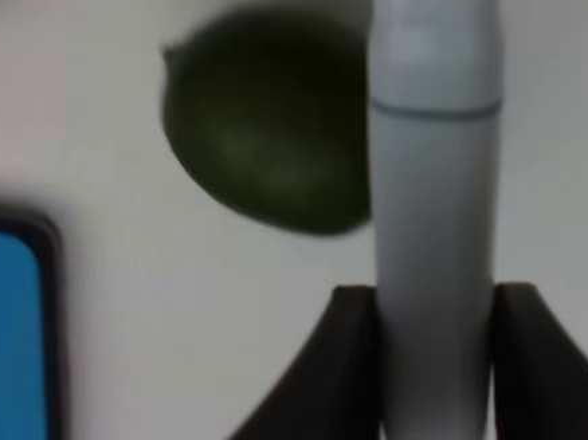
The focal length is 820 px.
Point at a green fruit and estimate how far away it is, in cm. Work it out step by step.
Location: (265, 112)
Endpoints: (265, 11), (265, 222)
Apparent span = 222 - 11 = 211 px
Actual span ≈ 6.0 cm
Depth = focal length × actual span / apparent span = 820 × 6.0 / 211 = 23.3 cm
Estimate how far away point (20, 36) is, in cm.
25.7
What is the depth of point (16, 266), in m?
0.275
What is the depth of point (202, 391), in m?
0.296
